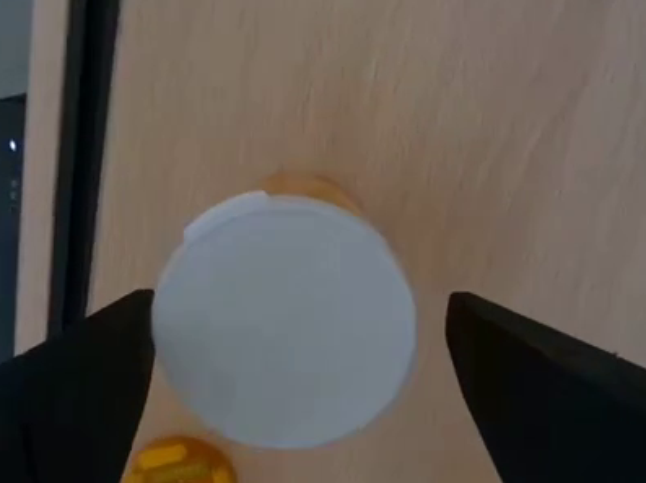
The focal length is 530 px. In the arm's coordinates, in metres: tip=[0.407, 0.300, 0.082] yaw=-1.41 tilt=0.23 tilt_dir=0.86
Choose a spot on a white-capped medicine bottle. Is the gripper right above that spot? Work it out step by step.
White-capped medicine bottle: pixel (287, 321)
Where the gripper would land: (313, 319)
Offset right in the image ≈ -0.003 m
Offset up in the image ≈ 0.010 m
Image right, in the arm's axes = (cos(yaw), sin(yaw)) = (cos(-1.41), sin(-1.41)) = (0.160, -0.987)
Image up, in the arm's axes = (-sin(yaw), cos(yaw)) = (0.987, 0.160)
Move = offset right × image right + offset up × image up = -0.003 × (0.160, -0.987) + 0.010 × (0.987, 0.160) = (0.009, 0.005) m
Target = tip + move = (0.407, 0.300) + (0.009, 0.005) = (0.416, 0.305) m
Distance to move = √(0.009² + 0.005²) = 0.010 m
Lined up (within 0.02 m)? 0.010 < 0.02, so yes
